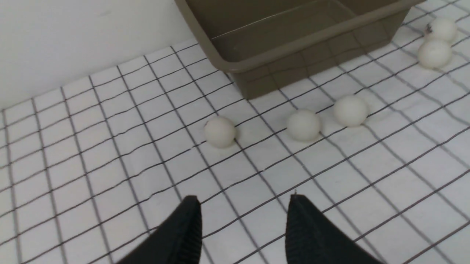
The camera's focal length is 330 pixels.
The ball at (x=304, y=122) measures 4.0cm across.
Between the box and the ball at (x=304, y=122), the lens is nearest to the ball.
